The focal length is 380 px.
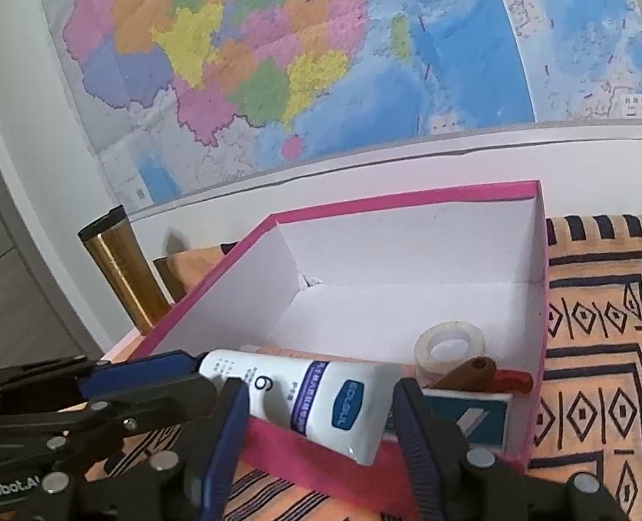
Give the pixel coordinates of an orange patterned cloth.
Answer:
(639,398)

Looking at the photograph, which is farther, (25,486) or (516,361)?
(516,361)

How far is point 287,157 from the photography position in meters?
0.451

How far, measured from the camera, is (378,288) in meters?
0.412

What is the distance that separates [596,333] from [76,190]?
41.77 inches

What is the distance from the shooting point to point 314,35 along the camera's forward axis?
1.134ft

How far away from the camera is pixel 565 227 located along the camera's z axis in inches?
11.40

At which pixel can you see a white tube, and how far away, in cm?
[296, 398], 13.1 cm

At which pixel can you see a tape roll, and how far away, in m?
(449, 347), 0.296 m

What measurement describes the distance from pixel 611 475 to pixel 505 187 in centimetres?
23.0

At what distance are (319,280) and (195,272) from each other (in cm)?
25.5

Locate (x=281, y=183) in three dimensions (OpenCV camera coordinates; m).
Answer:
(-0.050, -0.100, 0.481)

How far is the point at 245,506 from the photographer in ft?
0.759

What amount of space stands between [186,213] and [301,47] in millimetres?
368

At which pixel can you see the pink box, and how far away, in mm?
[394,199], 343 mm

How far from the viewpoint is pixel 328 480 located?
196 millimetres

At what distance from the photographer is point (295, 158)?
447mm

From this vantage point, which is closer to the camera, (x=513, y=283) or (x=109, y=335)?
(x=513, y=283)

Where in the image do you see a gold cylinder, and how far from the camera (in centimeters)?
(125, 270), 50.6 centimeters

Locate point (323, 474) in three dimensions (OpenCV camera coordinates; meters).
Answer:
(0.002, 0.123, 0.193)

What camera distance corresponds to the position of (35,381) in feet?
0.454

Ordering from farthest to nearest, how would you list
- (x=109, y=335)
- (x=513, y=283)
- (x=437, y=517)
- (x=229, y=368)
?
1. (x=109, y=335)
2. (x=513, y=283)
3. (x=229, y=368)
4. (x=437, y=517)
